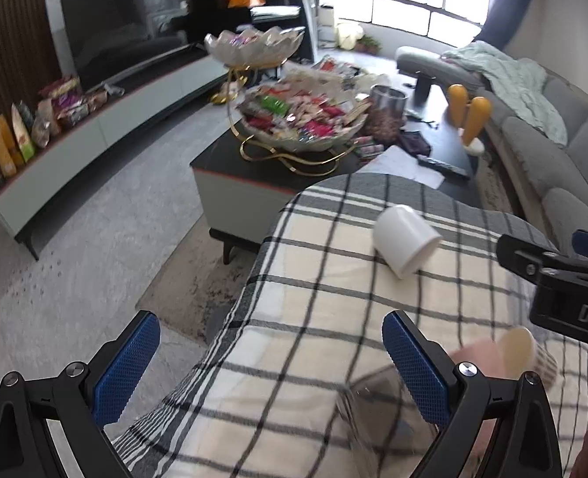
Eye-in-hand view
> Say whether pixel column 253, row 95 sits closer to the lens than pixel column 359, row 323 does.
No.
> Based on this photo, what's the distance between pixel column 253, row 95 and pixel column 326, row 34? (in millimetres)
Straight-line distance, pixel column 253, row 95 to pixel column 326, row 34: 4211mm.
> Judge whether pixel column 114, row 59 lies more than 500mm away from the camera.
Yes.
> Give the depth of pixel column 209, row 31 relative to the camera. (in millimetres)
The depth of pixel column 209, row 31 is 1641mm.
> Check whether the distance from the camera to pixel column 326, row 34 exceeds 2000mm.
Yes.
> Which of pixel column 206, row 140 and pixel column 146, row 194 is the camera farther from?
Comparing how far pixel column 206, row 140 and pixel column 146, row 194 are from the camera, the farther is pixel column 206, row 140.
